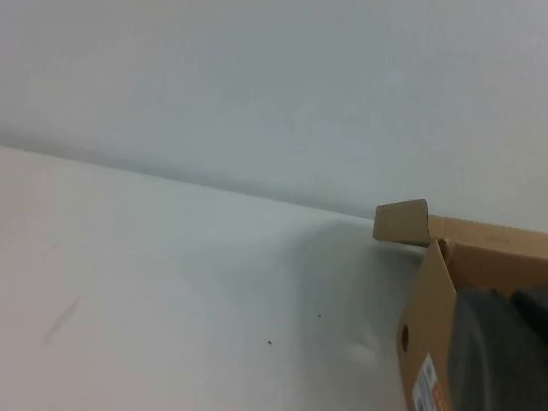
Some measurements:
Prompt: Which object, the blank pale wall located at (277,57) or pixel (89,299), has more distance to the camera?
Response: blank pale wall located at (277,57)

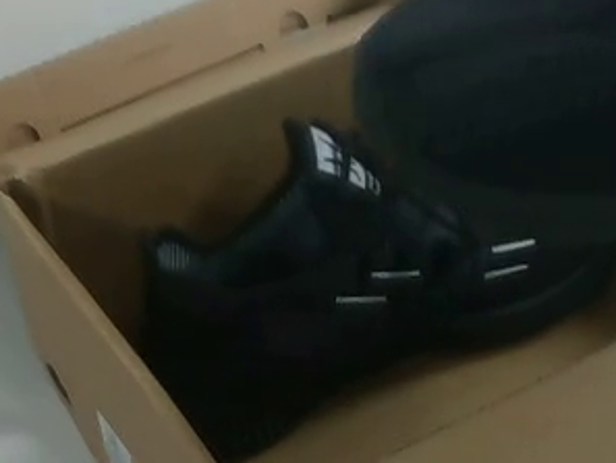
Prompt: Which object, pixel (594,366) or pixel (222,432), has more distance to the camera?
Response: pixel (222,432)

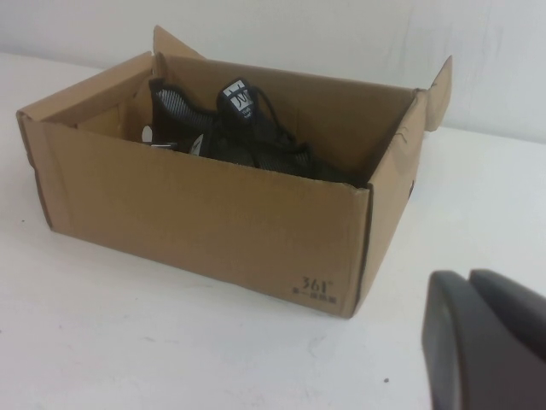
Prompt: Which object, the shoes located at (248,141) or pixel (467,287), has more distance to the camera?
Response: shoes located at (248,141)

